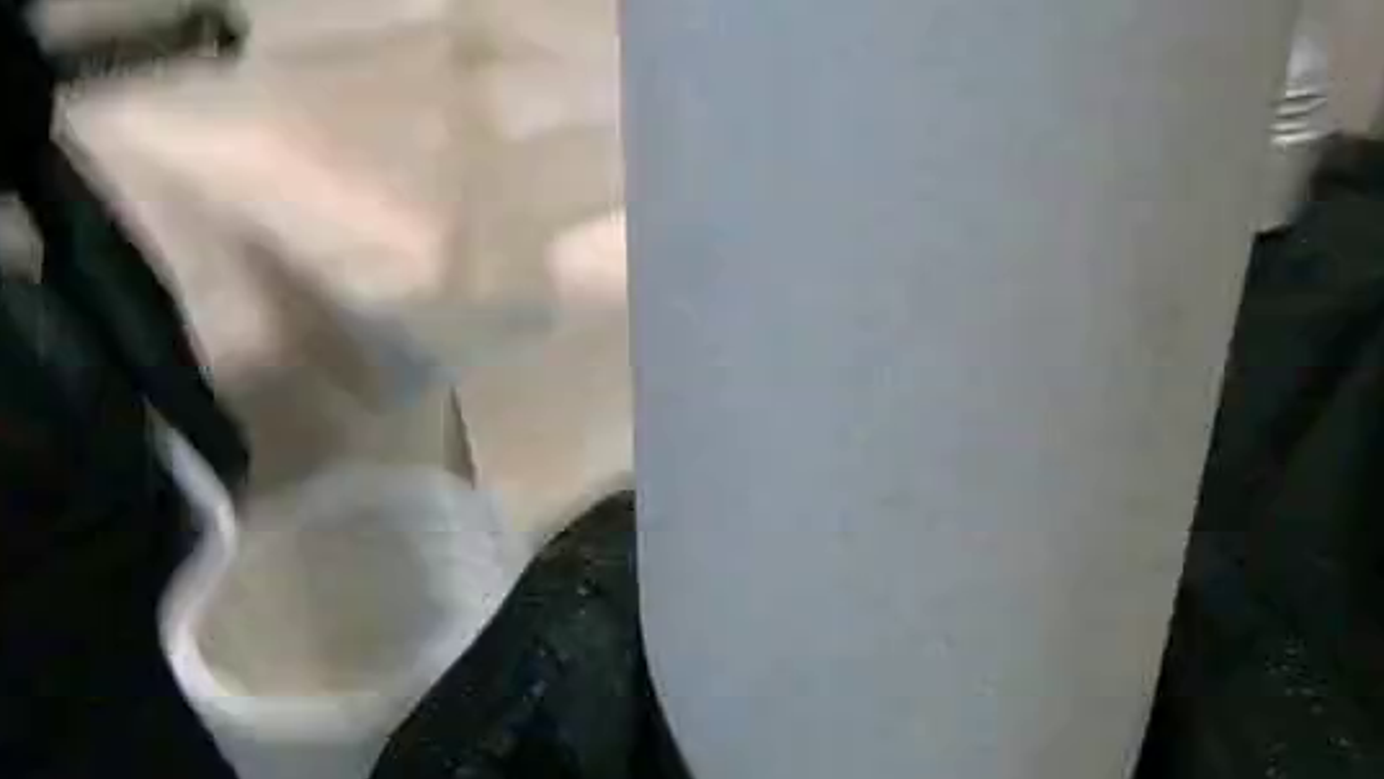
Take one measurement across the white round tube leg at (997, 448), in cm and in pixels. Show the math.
True size ≈ 3.4 cm
Edges: (637, 448), (1204, 448)
Apparent size = 1204 − 637 = 567 px
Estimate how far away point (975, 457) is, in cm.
5.2
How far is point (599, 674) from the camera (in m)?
0.066
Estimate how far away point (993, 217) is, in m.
0.047
